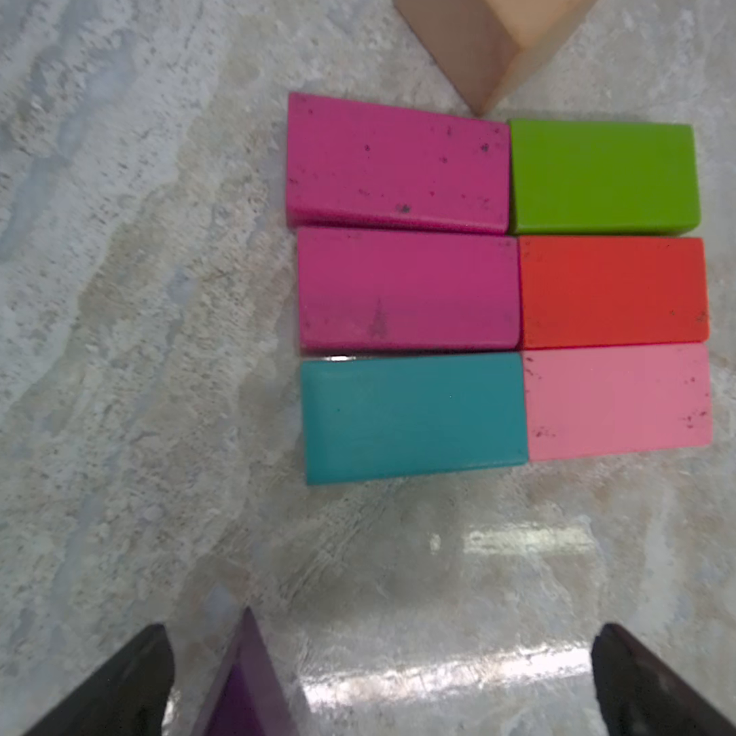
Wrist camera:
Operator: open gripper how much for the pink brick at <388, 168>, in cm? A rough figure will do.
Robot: 3 cm
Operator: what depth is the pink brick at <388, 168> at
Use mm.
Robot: 119 mm
